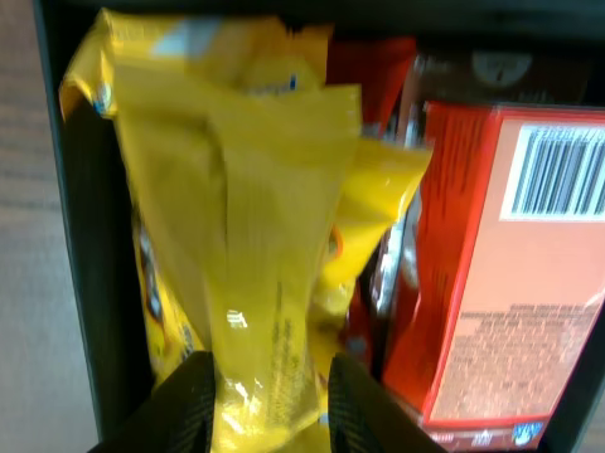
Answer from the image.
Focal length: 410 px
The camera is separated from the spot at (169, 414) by 6.2 centimeters.
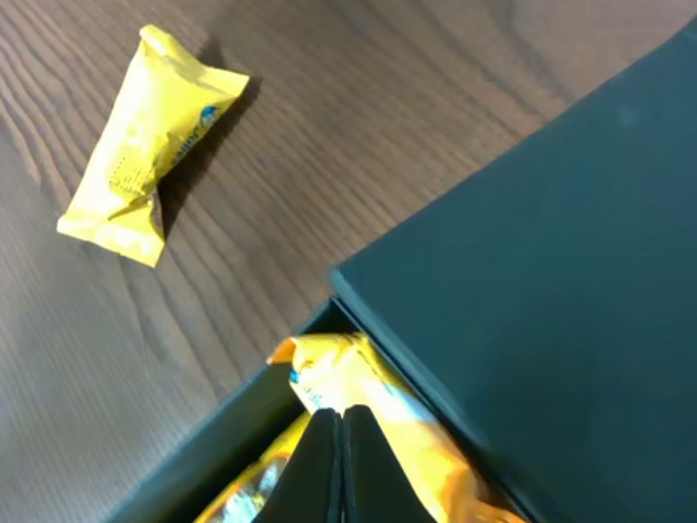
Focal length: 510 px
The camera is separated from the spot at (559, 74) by 22.1 centimeters.
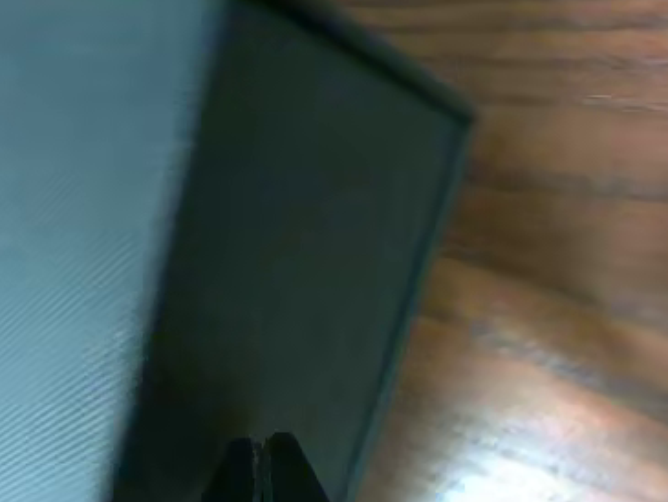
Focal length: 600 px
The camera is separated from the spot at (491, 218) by 13.4 centimeters.
